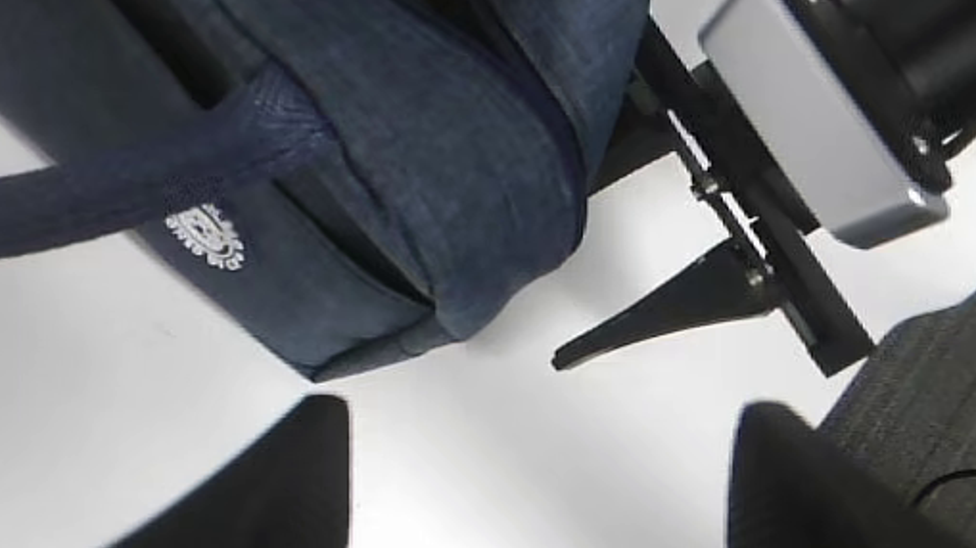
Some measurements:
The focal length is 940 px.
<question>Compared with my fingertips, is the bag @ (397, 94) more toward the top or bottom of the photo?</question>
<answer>Top.</answer>
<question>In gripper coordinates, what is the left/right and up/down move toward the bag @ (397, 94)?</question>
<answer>3 centimetres left and 3 centimetres up.</answer>
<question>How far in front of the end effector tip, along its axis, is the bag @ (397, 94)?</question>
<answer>About 8 centimetres.</answer>
